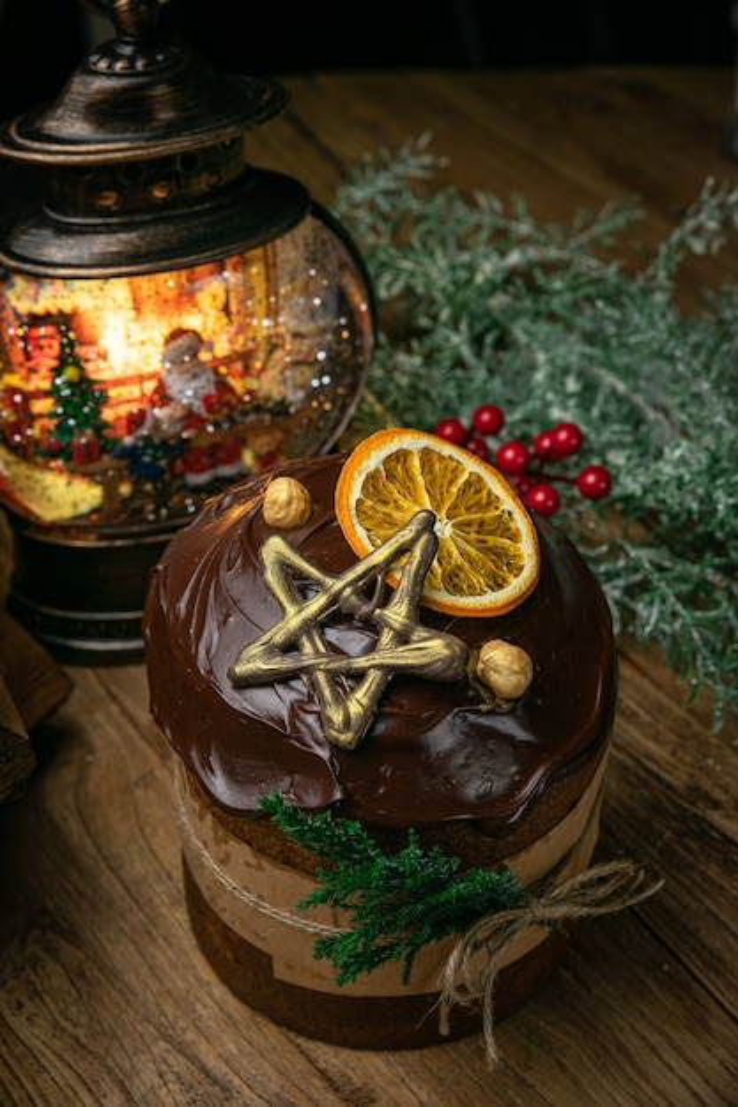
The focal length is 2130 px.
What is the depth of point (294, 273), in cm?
76.4
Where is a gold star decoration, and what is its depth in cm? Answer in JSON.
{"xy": [351, 600], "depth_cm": 58.6}
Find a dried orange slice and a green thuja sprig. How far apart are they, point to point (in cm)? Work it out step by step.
Dried orange slice: pixel (461, 513), depth ≈ 61.5 cm
Green thuja sprig: pixel (388, 892), depth ≈ 57.8 cm
Offset across the image ≈ 10.6 cm
Depth offset = 61.5 − 57.8 = 3.7 cm
Total distance = √(offset across the image² + depth offset²) = √(10.6² + 3.7²) = 11.2 cm
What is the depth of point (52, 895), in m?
0.696
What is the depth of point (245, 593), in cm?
60.9
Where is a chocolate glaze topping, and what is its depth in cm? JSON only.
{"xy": [413, 715], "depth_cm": 58.1}
